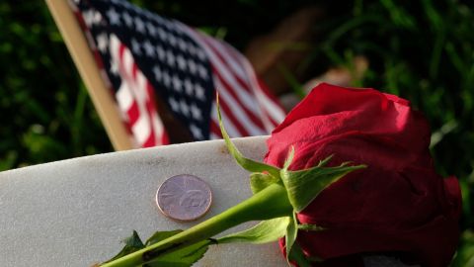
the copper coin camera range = 46.3 cm.
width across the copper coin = 1.9 cm.
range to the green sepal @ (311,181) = 42.6 cm.
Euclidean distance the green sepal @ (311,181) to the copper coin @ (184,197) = 5.7 cm.
